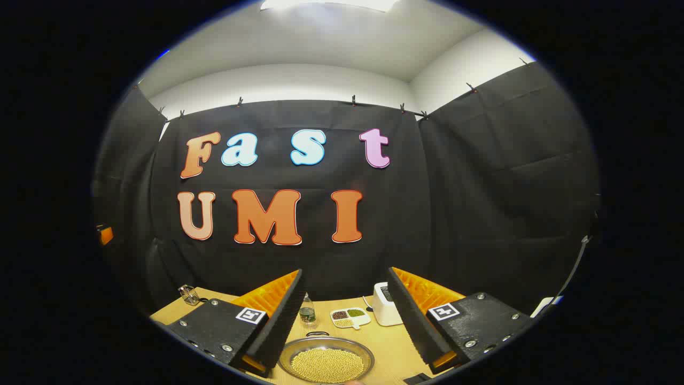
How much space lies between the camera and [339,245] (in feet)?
2.69

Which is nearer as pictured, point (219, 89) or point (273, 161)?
point (273, 161)

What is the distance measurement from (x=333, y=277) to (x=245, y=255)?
18.24 inches

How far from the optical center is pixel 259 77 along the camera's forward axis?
124.9cm

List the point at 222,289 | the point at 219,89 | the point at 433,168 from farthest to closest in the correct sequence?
1. the point at 219,89
2. the point at 433,168
3. the point at 222,289

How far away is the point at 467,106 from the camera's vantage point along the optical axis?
0.63 metres

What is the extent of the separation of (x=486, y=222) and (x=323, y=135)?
0.96 meters

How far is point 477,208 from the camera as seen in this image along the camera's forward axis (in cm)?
62.2

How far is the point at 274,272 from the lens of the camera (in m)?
0.73

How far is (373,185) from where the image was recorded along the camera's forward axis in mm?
896

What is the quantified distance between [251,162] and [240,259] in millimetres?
554

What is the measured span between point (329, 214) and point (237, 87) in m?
1.75

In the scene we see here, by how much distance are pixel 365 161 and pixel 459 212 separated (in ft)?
1.95

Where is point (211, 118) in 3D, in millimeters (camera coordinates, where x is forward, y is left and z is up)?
(721, 807, 552)

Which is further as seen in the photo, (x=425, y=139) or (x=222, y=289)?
(x=425, y=139)

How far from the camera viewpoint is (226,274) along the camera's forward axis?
0.66 meters

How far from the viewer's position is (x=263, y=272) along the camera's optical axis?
71.2 centimetres

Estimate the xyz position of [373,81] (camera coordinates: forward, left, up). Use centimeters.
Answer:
(159.9, -39.2, 160.3)

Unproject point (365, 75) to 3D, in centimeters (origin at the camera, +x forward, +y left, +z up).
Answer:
(159.5, -30.0, 171.0)

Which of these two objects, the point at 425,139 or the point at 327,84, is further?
the point at 327,84

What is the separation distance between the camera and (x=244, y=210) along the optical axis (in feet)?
2.35

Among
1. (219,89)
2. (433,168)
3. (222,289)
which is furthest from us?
(219,89)

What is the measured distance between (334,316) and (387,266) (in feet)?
1.45
